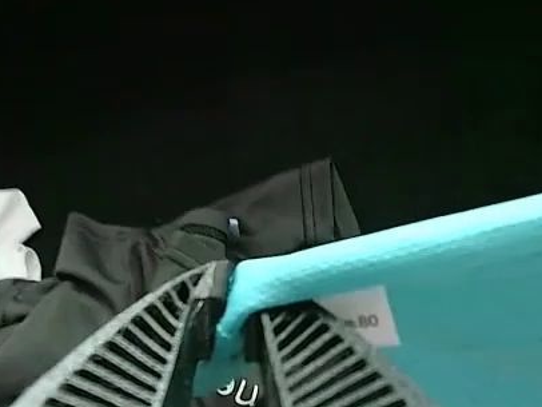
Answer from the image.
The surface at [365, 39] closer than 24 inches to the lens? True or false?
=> true
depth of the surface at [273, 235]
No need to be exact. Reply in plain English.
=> 14 inches, roughly.
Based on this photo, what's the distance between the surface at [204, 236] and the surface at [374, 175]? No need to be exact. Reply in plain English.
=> Looks like 4 inches.
